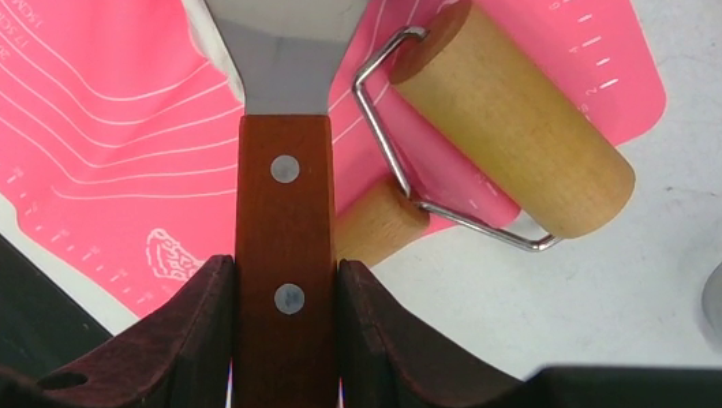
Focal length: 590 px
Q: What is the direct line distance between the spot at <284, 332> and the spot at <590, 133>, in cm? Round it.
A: 15 centimeters
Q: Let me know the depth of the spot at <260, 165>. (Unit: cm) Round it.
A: 13 centimeters
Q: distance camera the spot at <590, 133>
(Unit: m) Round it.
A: 0.22 meters
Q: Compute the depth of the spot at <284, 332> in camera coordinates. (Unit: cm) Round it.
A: 12 centimeters
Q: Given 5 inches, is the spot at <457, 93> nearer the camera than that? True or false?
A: false
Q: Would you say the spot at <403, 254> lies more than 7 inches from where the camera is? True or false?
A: true
